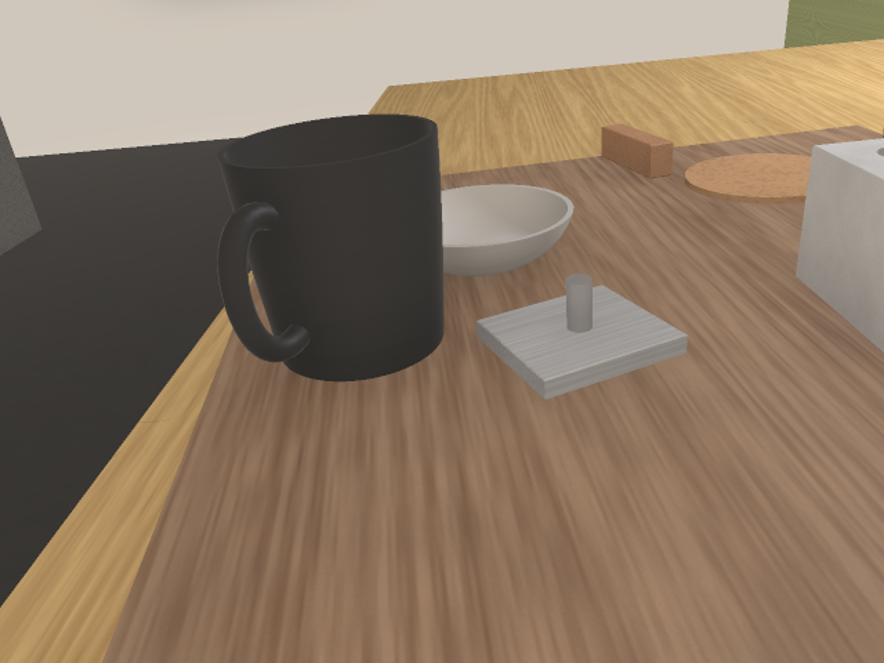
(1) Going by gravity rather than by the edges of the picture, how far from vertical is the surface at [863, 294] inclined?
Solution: 0 deg
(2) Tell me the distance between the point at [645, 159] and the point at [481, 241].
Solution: 0.156 meters
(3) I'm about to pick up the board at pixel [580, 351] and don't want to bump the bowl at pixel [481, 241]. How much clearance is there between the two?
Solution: 0.034 meters
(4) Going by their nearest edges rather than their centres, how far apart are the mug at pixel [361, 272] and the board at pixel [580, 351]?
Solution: 0.015 meters
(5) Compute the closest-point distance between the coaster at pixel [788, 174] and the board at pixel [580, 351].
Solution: 0.156 meters
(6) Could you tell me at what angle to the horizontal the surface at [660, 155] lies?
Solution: 90 deg
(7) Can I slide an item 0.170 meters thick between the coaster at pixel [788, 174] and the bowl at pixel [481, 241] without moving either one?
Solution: nope
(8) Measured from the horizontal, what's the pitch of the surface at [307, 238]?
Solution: 87 deg
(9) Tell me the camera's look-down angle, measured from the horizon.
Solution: 27 deg
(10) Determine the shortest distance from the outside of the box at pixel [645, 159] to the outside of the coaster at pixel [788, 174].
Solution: 0.010 meters
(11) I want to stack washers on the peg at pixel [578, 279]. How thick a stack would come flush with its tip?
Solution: 0.021 meters
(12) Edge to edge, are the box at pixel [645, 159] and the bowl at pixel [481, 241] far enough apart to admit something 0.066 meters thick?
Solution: yep
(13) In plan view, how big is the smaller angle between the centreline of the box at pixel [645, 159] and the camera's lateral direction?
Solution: 74 deg
